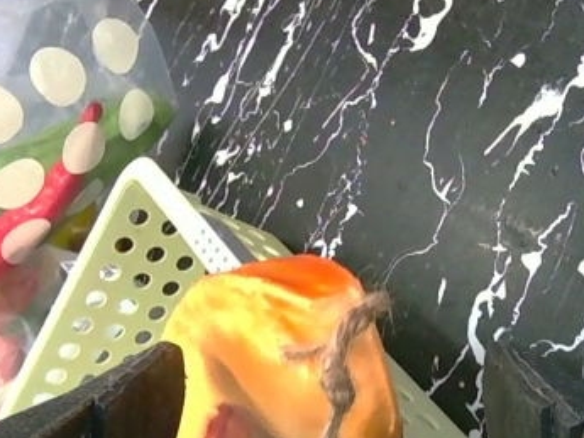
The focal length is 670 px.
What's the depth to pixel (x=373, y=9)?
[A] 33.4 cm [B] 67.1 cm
A
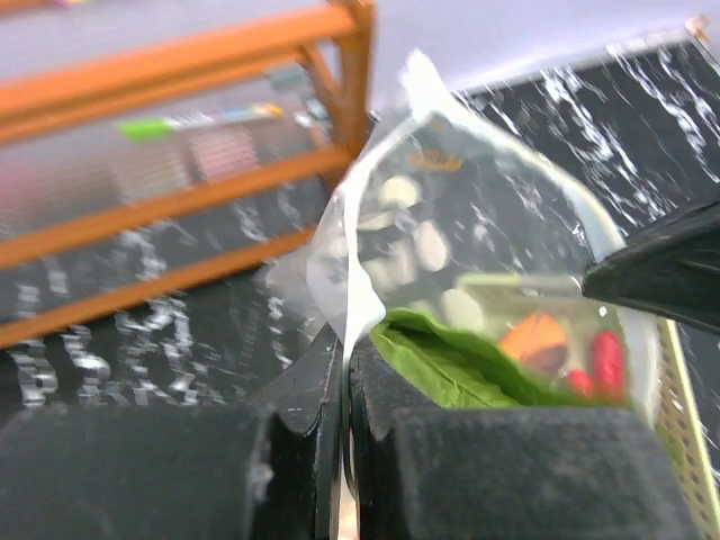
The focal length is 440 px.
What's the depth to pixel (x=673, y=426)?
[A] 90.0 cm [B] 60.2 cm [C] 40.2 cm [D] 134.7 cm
C
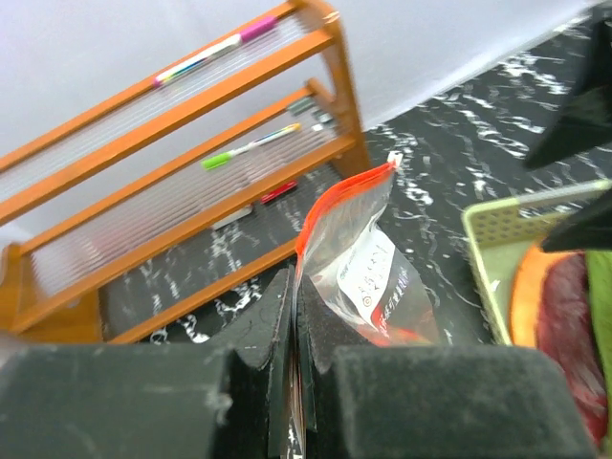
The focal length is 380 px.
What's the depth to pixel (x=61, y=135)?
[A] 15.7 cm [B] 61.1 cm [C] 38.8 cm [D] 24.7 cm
C
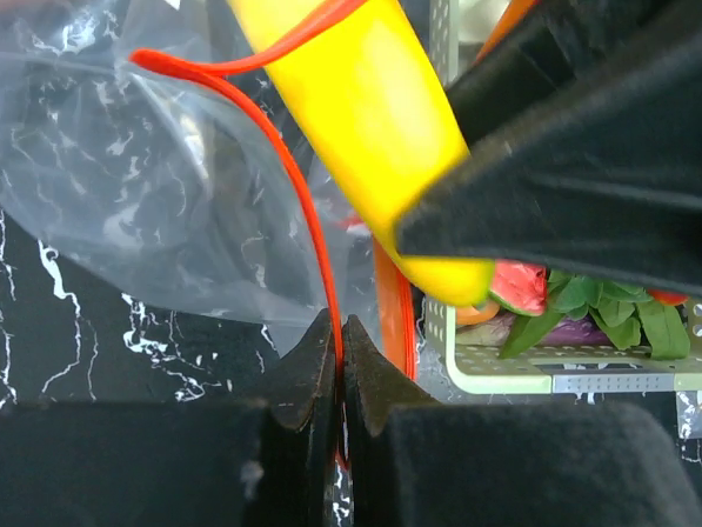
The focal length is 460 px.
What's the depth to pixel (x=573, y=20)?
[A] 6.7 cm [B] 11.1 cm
B
